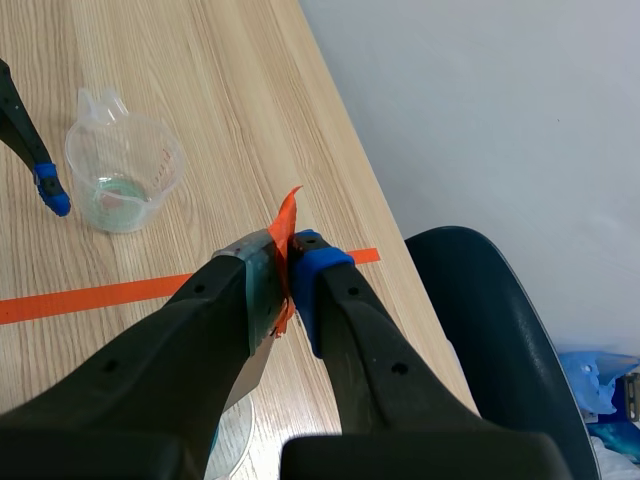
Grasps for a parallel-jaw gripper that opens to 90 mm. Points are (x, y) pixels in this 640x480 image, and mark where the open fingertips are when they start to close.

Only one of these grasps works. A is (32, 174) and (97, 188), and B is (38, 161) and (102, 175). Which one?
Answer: B

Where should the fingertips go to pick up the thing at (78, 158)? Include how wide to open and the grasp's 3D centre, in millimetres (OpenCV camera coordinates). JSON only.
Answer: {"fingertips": [[35, 150], [110, 168]], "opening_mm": 57, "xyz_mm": [-220, -68, 339]}

